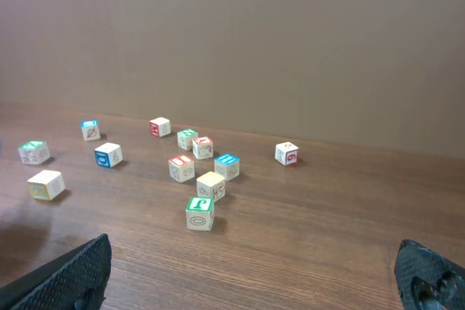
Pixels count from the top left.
gripper-closest of the red-faced cube near [286, 149] and the yellow-faced cube near [211, 181]:
The yellow-faced cube.
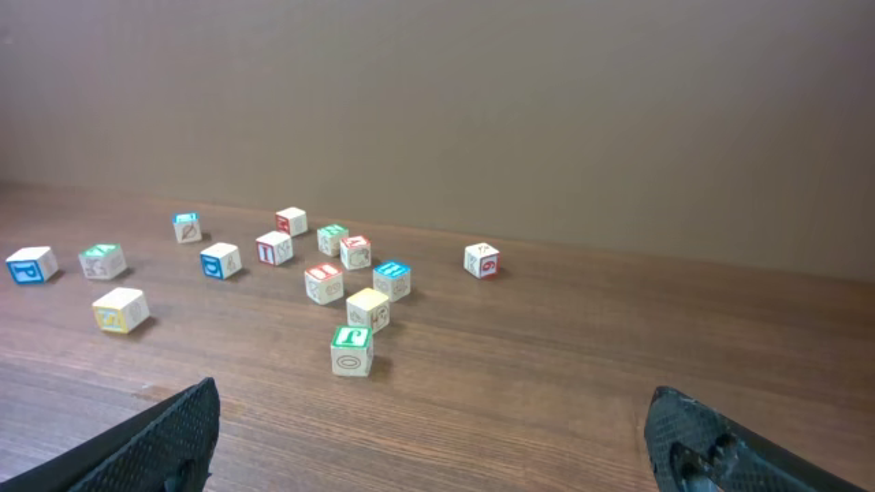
gripper-closest of the green-topped cube near [353, 336] and the red-faced cube near [481, 254]:
The green-topped cube.
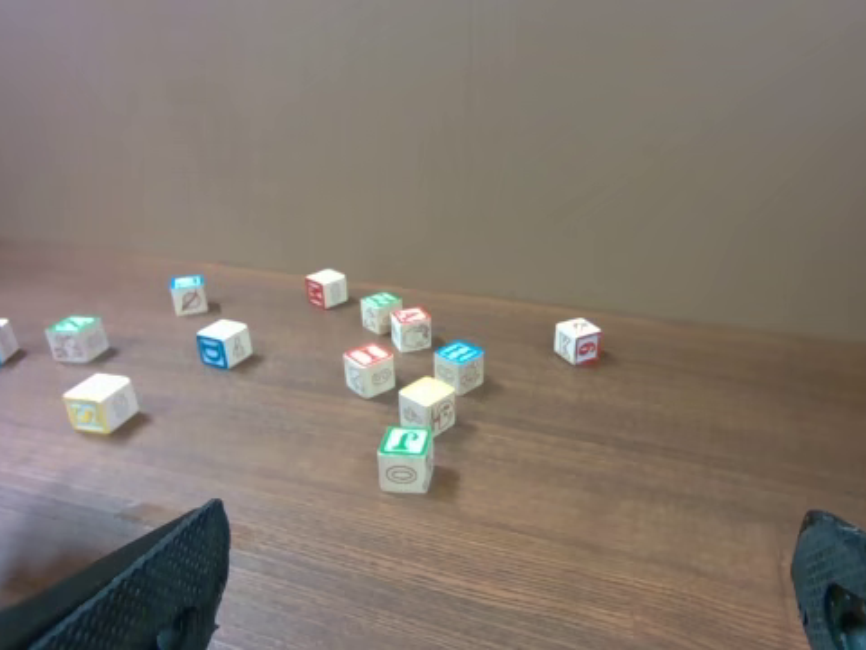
gripper-closest of the small wooden cube near [103, 407] and the yellow-faced cube near [428, 396]:
The yellow-faced cube.
